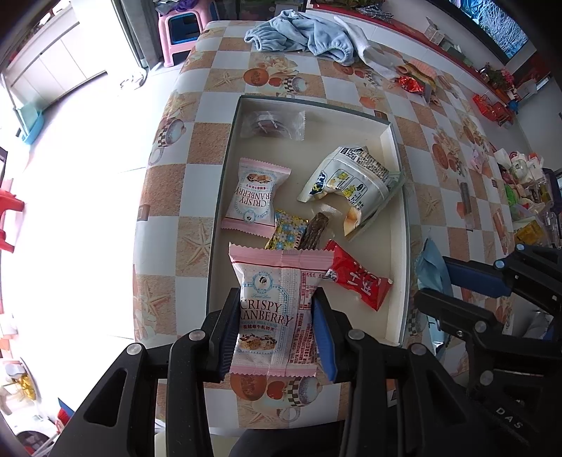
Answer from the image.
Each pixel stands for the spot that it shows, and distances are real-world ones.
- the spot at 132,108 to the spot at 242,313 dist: 1.348 m.
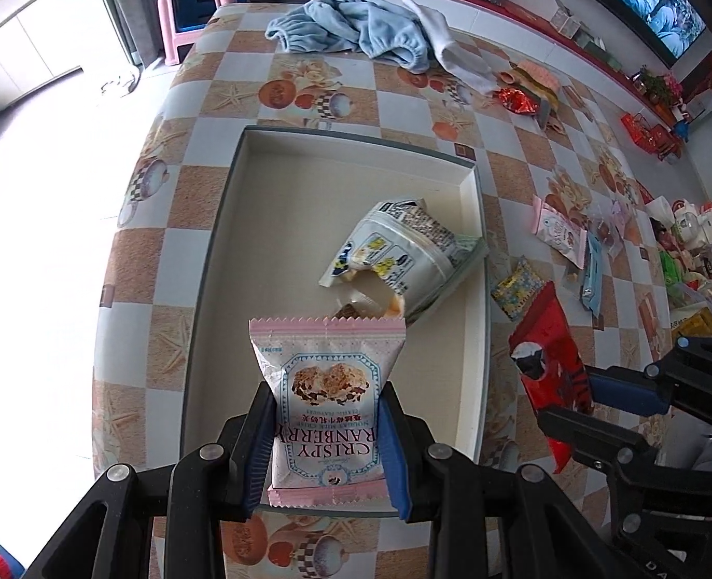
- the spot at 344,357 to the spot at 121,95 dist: 1.517 m.
